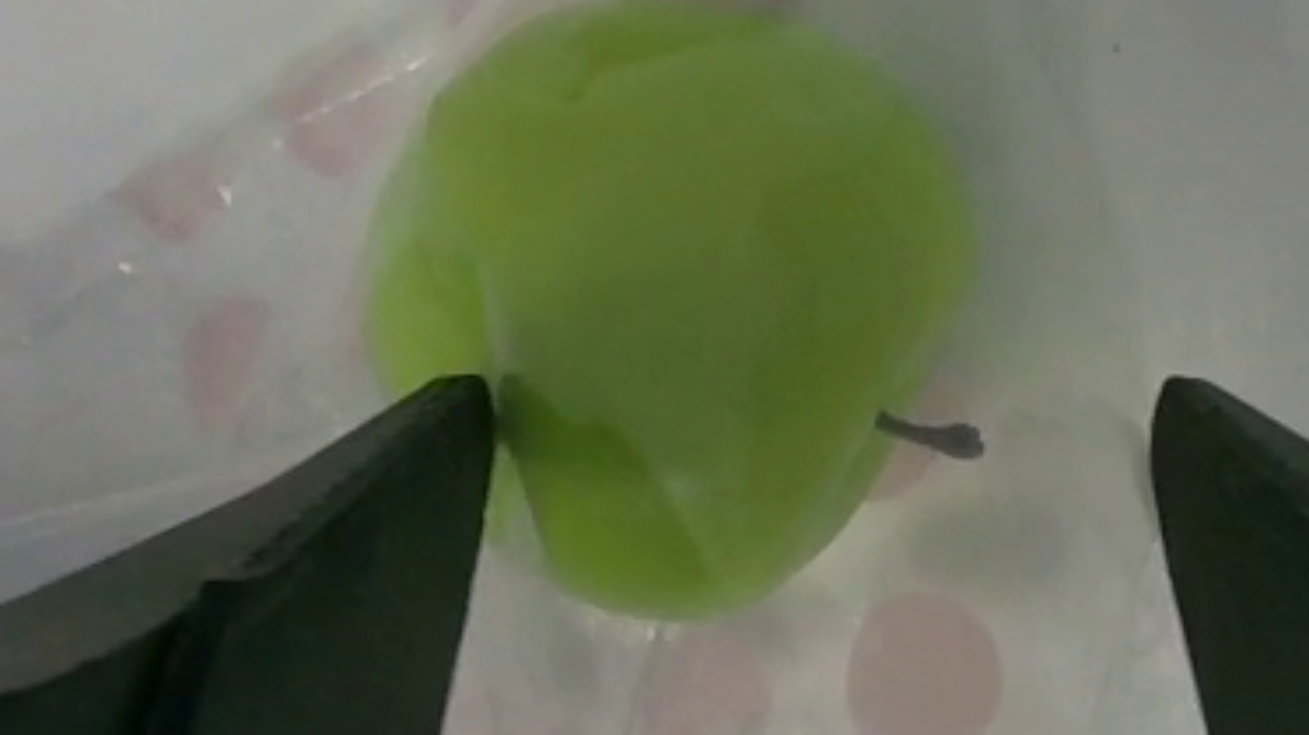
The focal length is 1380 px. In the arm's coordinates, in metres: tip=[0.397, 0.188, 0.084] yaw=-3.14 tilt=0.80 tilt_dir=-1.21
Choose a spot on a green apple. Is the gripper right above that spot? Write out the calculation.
Green apple: pixel (666, 218)
Going straight down, the gripper lands at: (855, 386)
Error right in the image ≈ -0.019 m
Error up in the image ≈ 0.021 m
Image right, in the arm's axes = (cos(yaw), sin(yaw)) = (cos(-3.14), sin(-3.14)) = (-1.000, -0.002)
Image up, in the arm's axes = (-sin(yaw), cos(yaw)) = (0.002, -1.000)
Move = error right · image right + error up · image up = -0.019 · (-1.000, -0.002) + 0.021 · (0.002, -1.000) = (0.019, -0.021) m
Goal = tip + move = (0.397, 0.188) + (0.019, -0.021) = (0.416, 0.167) m
Distance to move = √(0.019² + (-0.021)²) = 0.028 m
Lined up (within 0.02 m)? 0.028 ≥ 0.02, so no
